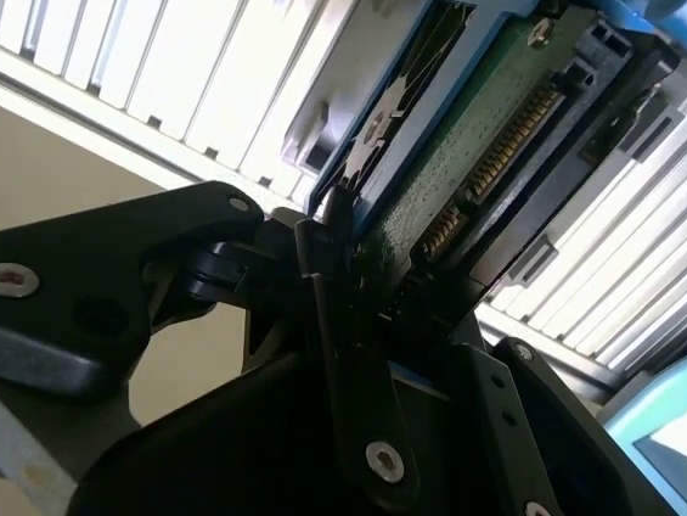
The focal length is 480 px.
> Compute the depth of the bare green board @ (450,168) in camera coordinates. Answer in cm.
10.6 centimeters
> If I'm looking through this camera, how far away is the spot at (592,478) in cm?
9.1 centimeters
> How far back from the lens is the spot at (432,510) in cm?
7.1 centimeters
